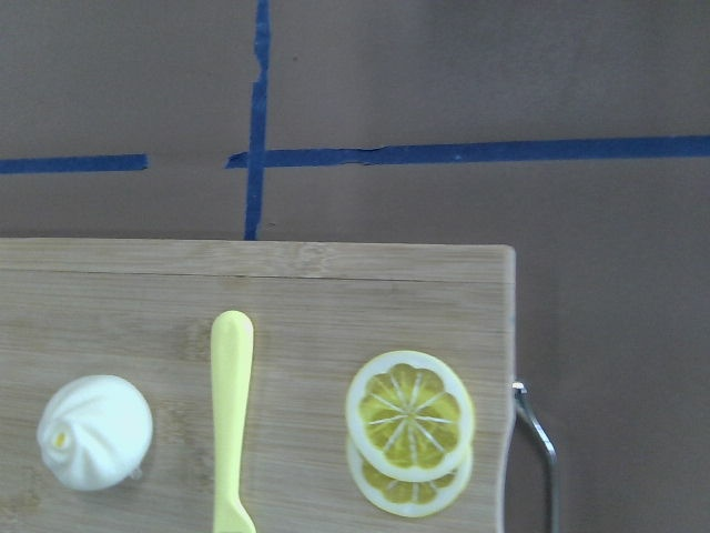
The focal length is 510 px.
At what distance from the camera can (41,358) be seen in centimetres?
29.9

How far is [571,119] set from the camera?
251 mm

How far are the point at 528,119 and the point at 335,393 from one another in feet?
0.547

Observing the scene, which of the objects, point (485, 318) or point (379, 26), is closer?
point (485, 318)

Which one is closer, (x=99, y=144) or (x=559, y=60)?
(x=559, y=60)

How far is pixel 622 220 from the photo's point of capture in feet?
0.794

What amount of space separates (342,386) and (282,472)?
53 mm

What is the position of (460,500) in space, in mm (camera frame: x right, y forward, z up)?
(48, 234, -107)

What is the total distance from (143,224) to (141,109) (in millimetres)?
72

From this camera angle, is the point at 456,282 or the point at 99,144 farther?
the point at 99,144

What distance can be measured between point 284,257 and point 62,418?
0.135 metres

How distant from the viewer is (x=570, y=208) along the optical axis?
248 millimetres

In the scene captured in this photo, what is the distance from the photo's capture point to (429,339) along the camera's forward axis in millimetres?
244

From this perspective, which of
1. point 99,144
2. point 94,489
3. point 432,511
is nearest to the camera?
point 432,511

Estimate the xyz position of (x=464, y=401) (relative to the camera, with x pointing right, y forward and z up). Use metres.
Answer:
(0.049, 0.232, -0.062)

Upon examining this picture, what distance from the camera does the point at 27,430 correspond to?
29.8cm

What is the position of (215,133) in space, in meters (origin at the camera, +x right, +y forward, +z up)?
(-0.082, 0.300, 0.076)

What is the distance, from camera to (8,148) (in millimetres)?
337

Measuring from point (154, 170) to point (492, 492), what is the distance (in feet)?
0.833

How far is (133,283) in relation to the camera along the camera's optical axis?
0.287 metres

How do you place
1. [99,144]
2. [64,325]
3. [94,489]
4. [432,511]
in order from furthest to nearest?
[99,144] → [64,325] → [94,489] → [432,511]

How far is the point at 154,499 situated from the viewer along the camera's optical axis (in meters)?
0.273

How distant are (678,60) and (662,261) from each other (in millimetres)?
96
